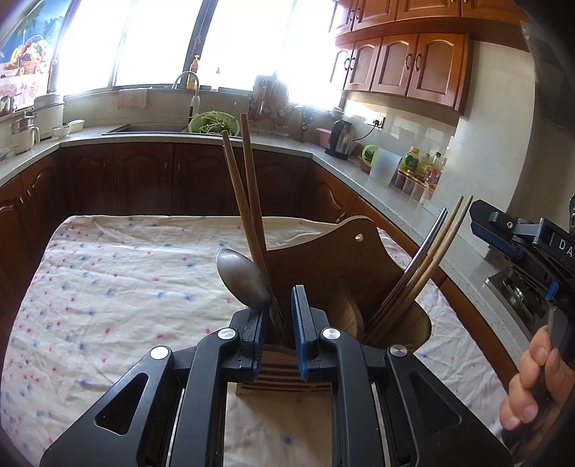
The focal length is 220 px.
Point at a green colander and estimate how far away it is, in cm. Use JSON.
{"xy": [215, 124], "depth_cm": 114.0}
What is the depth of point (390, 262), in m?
0.171
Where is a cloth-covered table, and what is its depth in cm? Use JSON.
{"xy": [118, 287], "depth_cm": 24.7}
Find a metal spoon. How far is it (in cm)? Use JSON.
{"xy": [243, 278], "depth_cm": 9.8}
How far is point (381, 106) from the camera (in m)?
1.276
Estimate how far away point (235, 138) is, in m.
1.038
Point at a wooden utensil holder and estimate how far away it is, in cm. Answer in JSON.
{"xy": [344, 266], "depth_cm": 16.8}
